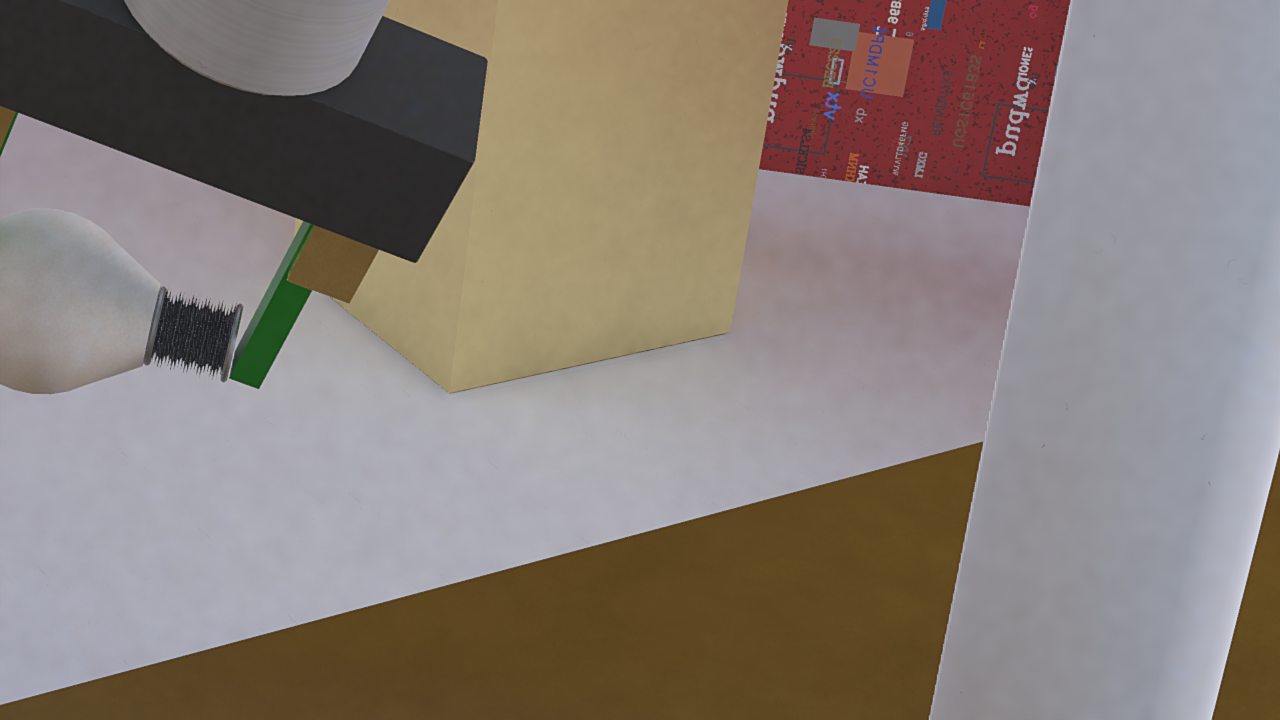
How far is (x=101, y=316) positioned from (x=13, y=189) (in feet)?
7.450

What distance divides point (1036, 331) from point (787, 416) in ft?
7.090

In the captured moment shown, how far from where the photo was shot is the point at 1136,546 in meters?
0.615

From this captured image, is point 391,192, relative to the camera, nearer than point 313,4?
No

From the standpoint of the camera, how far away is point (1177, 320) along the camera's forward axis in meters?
0.590

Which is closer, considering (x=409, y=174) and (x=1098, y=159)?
(x=1098, y=159)

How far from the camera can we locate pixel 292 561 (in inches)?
93.92

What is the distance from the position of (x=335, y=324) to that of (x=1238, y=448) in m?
2.250

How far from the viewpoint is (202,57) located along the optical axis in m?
0.707

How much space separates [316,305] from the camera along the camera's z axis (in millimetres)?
2845

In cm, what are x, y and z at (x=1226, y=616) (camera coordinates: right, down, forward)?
(14.1, 6.1, 64.0)

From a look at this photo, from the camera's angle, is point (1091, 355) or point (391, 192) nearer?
point (1091, 355)

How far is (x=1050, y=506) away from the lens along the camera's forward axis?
2.033 ft

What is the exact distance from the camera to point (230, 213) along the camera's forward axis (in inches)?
118.91

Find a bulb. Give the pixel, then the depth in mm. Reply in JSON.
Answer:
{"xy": [92, 309], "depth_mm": 795}

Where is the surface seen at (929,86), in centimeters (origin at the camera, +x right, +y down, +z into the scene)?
(35.9, -33.9, 330.7)

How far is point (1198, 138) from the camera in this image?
1.878ft

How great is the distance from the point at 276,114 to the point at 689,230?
2086 millimetres
